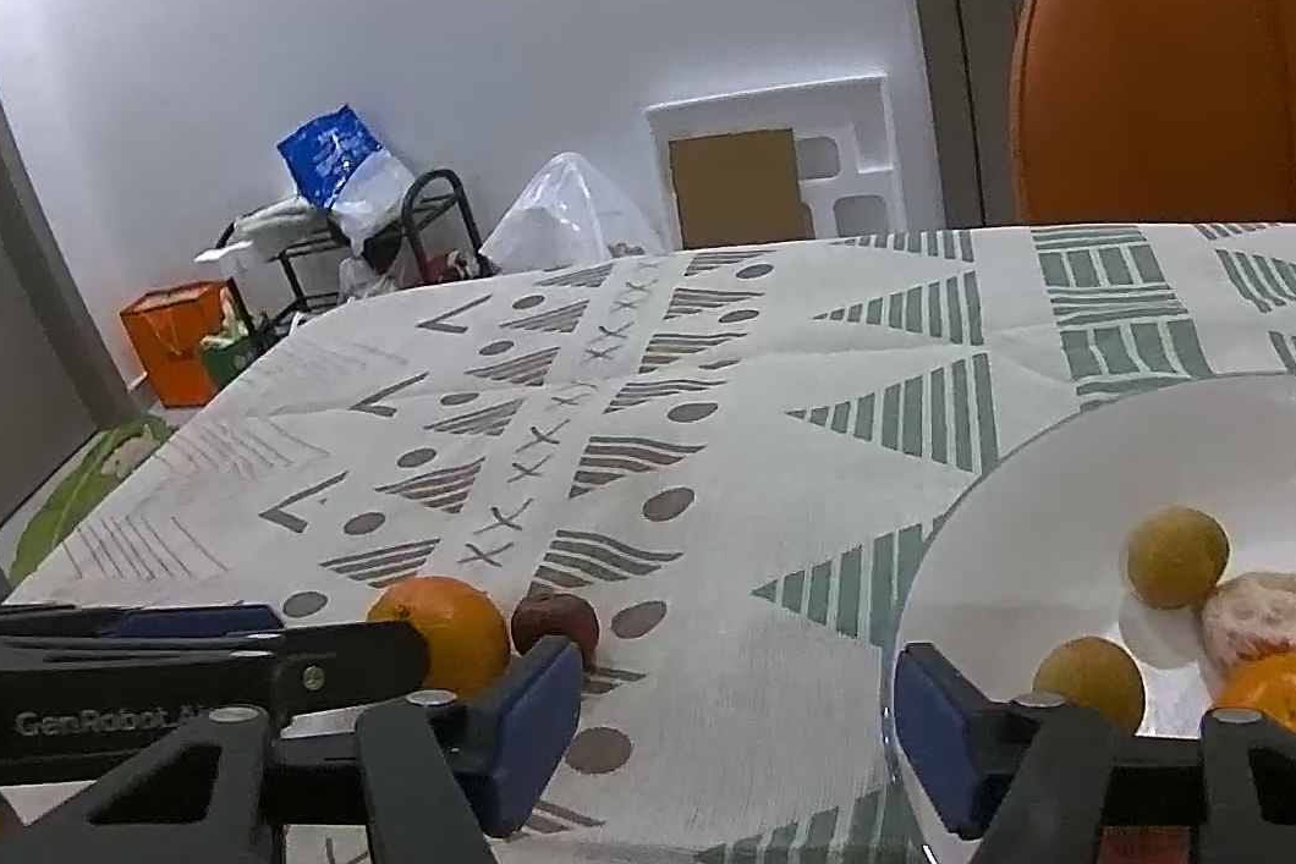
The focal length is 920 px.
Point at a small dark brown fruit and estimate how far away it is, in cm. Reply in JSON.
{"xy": [548, 611], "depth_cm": 25.3}
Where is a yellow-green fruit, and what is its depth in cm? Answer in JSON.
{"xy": [1180, 550], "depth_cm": 21.0}
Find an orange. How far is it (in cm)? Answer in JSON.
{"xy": [1289, 688], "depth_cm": 15.5}
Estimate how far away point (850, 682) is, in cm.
23.0
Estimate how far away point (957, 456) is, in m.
0.295
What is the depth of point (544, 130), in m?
1.770
